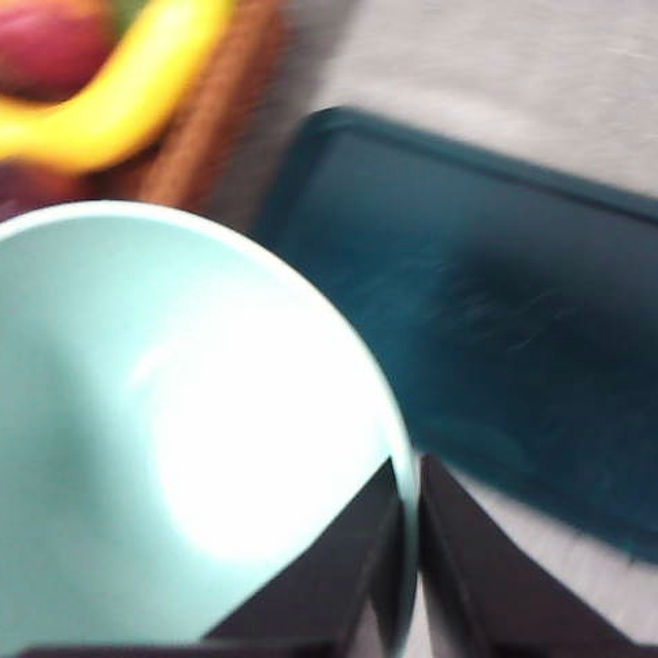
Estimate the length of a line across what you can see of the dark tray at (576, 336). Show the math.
True size ≈ 15.3 cm
Edge pixels: (454, 462), (561, 174)
Apparent size = sqrt((561 - 454)^2 + (462 - 174)^2) = 307 px
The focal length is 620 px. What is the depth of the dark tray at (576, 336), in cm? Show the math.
Depth = focal length * true size / apparent size = 620 * 15.3 / 307 = 30.9 cm
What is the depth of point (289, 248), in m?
0.343
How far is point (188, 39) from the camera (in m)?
0.306
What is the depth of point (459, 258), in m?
0.318
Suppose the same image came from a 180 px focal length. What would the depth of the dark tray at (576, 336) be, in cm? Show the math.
Depth = focal length * true size / apparent size = 180 * 15.3 / 307 = 9.0 cm
